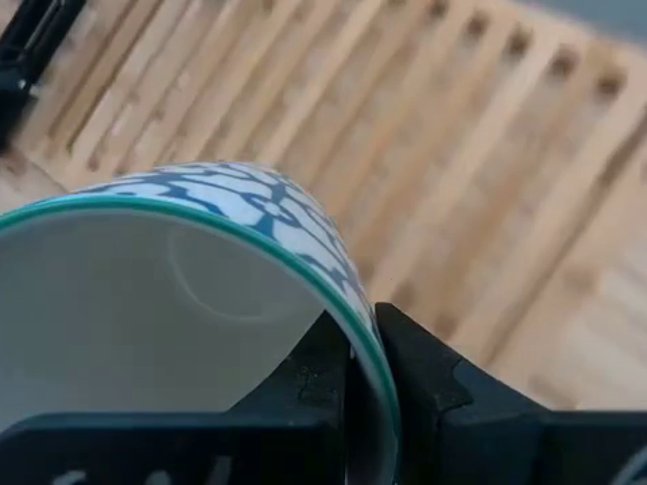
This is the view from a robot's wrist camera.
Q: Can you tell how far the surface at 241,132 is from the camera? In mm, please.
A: 485
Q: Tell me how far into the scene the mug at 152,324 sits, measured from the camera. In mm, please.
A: 136
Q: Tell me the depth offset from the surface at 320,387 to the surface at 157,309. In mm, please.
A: 74
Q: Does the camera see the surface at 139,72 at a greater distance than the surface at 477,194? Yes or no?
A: Yes
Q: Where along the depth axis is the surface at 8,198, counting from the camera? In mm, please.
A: 577
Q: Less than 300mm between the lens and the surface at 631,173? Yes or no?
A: No
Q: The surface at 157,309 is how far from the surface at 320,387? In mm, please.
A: 91
